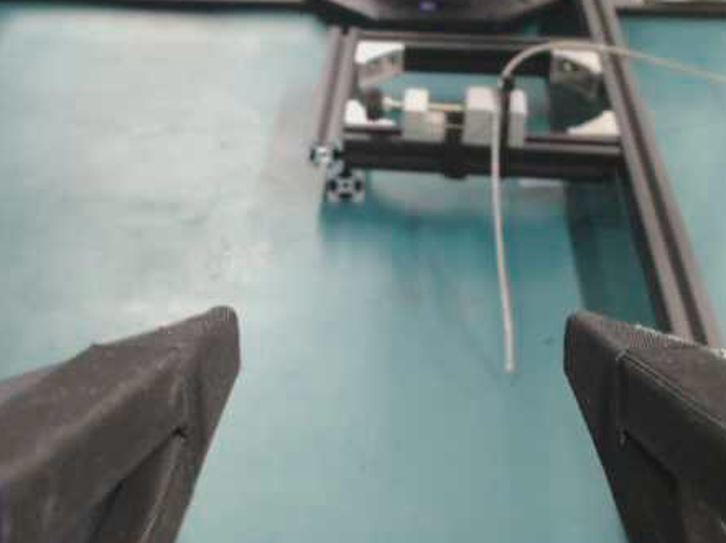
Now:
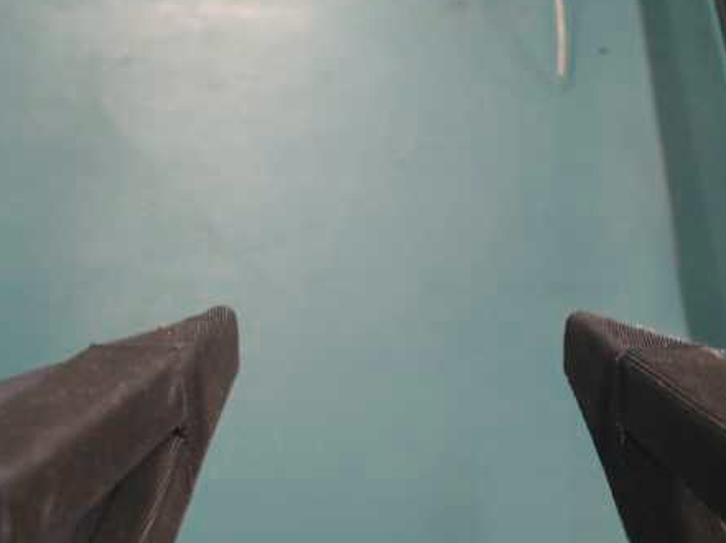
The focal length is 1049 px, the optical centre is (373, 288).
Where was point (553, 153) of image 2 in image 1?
[504, 448]
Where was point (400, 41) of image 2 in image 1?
[358, 336]
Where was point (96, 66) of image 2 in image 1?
hidden
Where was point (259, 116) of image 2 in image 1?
[224, 418]
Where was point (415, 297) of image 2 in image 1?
out of view
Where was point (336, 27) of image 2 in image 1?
[297, 323]
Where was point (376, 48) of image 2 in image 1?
[334, 344]
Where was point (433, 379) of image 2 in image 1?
out of view
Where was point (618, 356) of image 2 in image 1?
on the gripper
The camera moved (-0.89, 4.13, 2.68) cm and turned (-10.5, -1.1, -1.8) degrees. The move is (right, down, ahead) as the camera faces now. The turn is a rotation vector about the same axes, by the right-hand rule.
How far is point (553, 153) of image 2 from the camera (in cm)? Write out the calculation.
In image 1: (504, 448)
Lens distortion: small
Corrected for the turn = (504, 448) rotated by (10.5, 1.1, 1.8) degrees = (521, 259)
Parallax in y = 259 - 153 = 106 px
Pixels from centre = 259 - 288 = -29 px
Depth = (focal length · move down - pixels from centre · move ahead) / parallax = (1049 · 4.13 - (-29) · 2.68) / 106 = (4332.37 - (-77.72)) / 106 = 4410.09 / 106 = 41.6 cm
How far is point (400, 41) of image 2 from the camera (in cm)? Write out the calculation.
In image 1: (358, 336)
Lens distortion: small
Corrected for the turn = (358, 336) rotated by (10.5, 1.1, 1.8) degrees = (380, 143)
Parallax in y = 143 - 41 = 102 px
Pixels from centre = 143 - 288 = -145 px
Depth = (focal length · move down - pixels from centre · move ahead) / parallax = (1049 · 4.13 - (-145) · 2.68) / 102 = (4332.37 - (-388.6)) / 102 = 4720.97 / 102 = 46.3 cm
